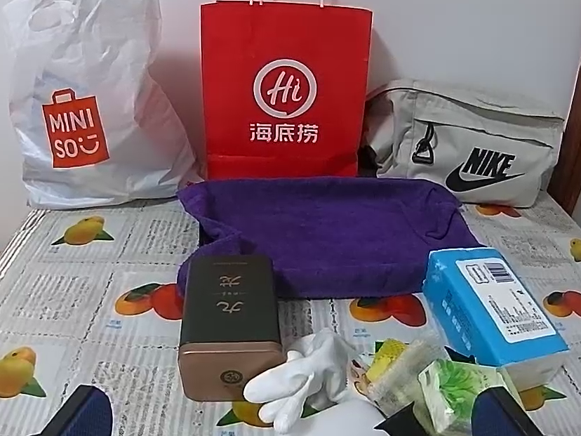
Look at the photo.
If a lid made to fit the blue tissue pack at x=490, y=306 were put over the white Miniso bag at x=90, y=116, would it be too small?
=> yes
Using a camera frame where z increases straight out from the lens, is the z value of the white glove larger than that of the grey Nike pouch?
=> no
Which side of the grey Nike pouch do I nudge, right or left, so it ends up closer to the middle of the image?
=> right
If a gripper is opened to exactly fit the dark tea tin at x=231, y=320 and then used on the white Miniso bag at x=90, y=116, would the opening be too wide or too narrow?
=> too narrow
Starting at the camera, which would the arm touch after the longer straight move, the green tissue pack at x=455, y=390 or the grey Nike pouch?
=> the grey Nike pouch
Starting at the middle of the photo, does the path to the grey Nike pouch head away from or towards the right border?
=> towards
